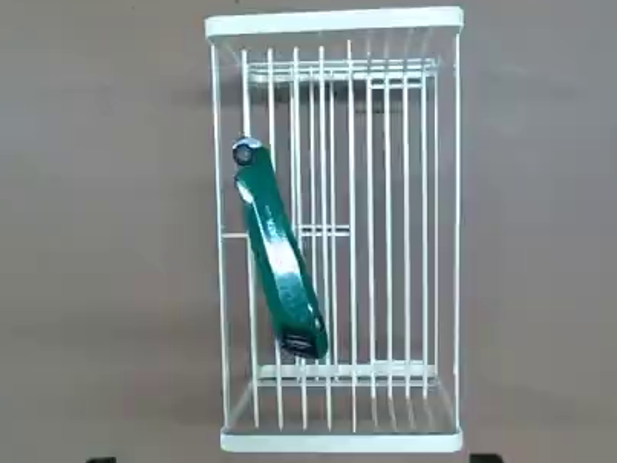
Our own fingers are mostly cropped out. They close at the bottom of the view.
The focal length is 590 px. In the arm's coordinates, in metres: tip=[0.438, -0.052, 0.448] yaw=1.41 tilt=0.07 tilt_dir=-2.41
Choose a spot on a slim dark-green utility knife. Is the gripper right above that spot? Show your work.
Slim dark-green utility knife: at (288, 287)
Where the gripper would land: (347, 280)
Error right in the image ≈ -0.038 m
Error up in the image ≈ 0.009 m
Image right, in the arm's axes = (cos(yaw), sin(yaw)) = (cos(1.41), sin(1.41)) = (0.160, 0.987)
Image up, in the arm's axes = (-sin(yaw), cos(yaw)) = (-0.987, 0.160)
Move = error right * image right + error up * image up = -0.038 * (0.160, 0.987) + 0.009 * (-0.987, 0.160) = (-0.015, -0.036) m
New position = tip + move = (0.438, -0.052) + (-0.015, -0.036) = (0.423, -0.088) m
Length of the move = sqrt((-0.015)^2 + (-0.036)^2) = 0.039 m
Lined up (within 0.02 m)? 0.039 >= 0.02, so no
